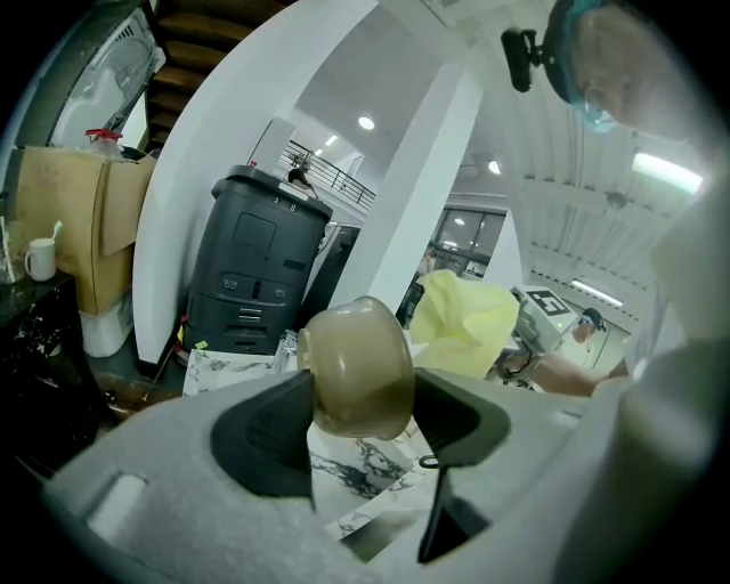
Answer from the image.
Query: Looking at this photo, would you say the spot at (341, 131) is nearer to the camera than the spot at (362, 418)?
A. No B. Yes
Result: A
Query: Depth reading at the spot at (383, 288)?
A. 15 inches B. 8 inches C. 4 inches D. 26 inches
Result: D
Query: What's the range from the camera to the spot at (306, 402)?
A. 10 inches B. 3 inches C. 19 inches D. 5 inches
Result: B
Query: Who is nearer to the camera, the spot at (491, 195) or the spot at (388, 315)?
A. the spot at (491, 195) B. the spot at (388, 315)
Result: B
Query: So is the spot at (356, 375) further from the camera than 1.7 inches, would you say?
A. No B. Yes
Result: B
